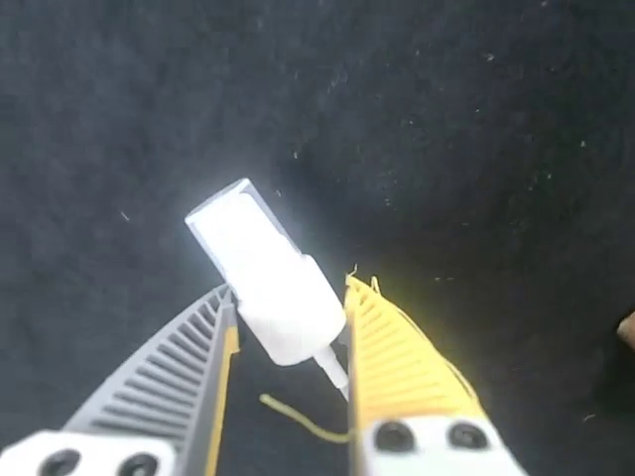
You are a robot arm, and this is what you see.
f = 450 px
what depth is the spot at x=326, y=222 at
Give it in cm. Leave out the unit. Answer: 14.6
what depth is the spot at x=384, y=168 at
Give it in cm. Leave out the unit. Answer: 14.0
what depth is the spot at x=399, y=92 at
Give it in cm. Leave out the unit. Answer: 13.3
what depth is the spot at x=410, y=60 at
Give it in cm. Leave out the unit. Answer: 13.0
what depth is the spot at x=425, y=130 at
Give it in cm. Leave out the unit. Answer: 13.7
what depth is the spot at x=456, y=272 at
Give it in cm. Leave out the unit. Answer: 15.3
